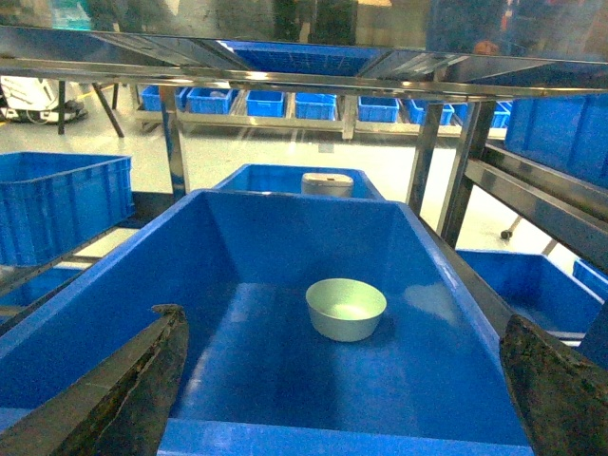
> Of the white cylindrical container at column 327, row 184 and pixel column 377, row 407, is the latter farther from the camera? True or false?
False.
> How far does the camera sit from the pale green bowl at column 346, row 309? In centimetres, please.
61.0
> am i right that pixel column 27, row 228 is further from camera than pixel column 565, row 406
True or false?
True.
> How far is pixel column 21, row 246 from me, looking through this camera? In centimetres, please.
71.3
